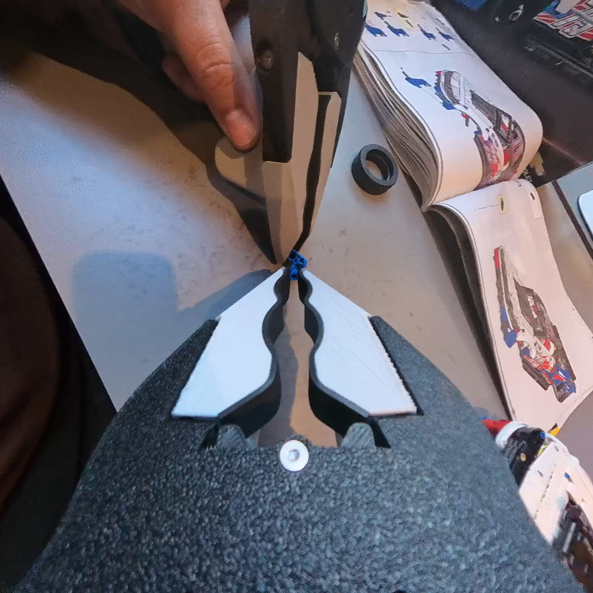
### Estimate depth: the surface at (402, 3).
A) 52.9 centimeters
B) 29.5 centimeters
B

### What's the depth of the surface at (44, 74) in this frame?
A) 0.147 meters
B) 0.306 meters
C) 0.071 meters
A

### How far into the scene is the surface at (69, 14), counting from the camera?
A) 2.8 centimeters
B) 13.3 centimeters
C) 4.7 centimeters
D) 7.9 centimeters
B

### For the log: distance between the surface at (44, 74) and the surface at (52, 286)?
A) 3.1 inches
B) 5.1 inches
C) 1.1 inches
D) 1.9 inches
B

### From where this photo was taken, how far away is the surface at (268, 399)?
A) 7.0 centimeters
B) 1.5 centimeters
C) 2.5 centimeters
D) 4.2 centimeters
A

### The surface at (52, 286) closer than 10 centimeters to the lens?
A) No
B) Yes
A

